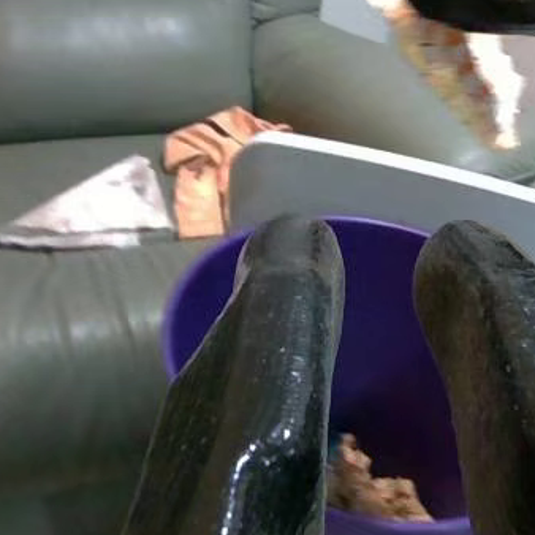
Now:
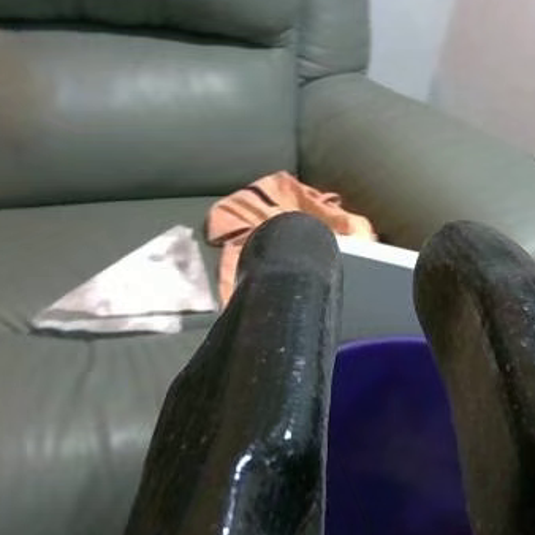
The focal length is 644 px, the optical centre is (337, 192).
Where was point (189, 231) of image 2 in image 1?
[146, 161]
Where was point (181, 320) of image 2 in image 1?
[138, 237]
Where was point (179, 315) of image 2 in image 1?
[137, 233]
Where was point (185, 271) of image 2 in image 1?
[143, 194]
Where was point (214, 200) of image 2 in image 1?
[170, 132]
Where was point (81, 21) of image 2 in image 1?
out of view
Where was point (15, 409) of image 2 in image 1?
out of view
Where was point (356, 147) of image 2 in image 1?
[306, 81]
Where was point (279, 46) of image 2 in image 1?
out of view
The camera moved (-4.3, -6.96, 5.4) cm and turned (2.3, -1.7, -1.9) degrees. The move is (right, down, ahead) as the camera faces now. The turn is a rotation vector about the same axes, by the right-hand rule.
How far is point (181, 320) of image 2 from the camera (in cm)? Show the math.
In image 1: (138, 237)
Lens distortion: small
Corrected for the turn = (138, 237) rotated by (-2.3, 1.7, 1.9) degrees = (156, 256)
Disparity in y = 256 - 320 = -64 px
Pixels from centre = 256 - 192 = 64 px
Depth = (focal length * move down - pixels from centre * move ahead) / disparity = (644 * (-6.96) - 64 * 5.4) / (-64) = (-4482.24 - 345.6) / (-64) = -4827.84 / (-64) = 75.4 cm
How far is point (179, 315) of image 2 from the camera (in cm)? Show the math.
In image 1: (137, 233)
Lens distortion: small
Corrected for the turn = (137, 233) rotated by (-2.3, 1.7, 1.9) degrees = (156, 252)
Disparity in y = 252 - 315 = -63 px
Pixels from centre = 252 - 192 = 60 px
Depth = (focal length * move down - pixels from centre * move ahead) / disparity = (644 * (-6.96) - 60 * 5.4) / (-63) = (-4482.24 - 324) / (-63) = -4806.24 / (-63) = 76.3 cm
